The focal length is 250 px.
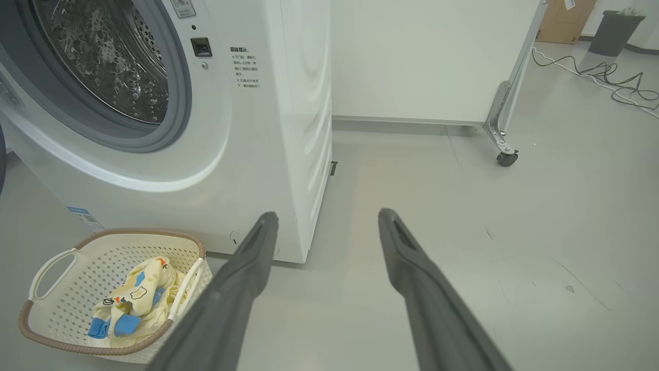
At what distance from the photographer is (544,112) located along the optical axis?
1.146m

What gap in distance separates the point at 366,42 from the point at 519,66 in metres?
0.505

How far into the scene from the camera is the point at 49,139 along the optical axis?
0.447 metres

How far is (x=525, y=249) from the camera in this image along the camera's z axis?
611 millimetres

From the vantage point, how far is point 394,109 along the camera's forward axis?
95.3cm

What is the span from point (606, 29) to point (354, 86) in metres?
2.418

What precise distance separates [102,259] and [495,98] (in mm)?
1204

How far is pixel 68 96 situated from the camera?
1.360 feet

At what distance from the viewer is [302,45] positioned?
375 millimetres

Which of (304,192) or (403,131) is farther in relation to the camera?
(403,131)

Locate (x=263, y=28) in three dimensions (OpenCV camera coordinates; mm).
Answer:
(-69, -163, 265)

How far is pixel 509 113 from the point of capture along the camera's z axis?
3.051 ft

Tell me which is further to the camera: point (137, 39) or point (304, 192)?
point (137, 39)

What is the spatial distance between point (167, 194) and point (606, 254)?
988mm

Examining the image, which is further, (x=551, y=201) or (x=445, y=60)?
(x=445, y=60)

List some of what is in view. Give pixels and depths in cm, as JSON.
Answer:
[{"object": "caster", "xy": [507, 158], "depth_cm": 83.7}]

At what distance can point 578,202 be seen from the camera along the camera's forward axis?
2.367ft

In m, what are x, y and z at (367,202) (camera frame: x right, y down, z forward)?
(0.111, 0.051, 0.747)
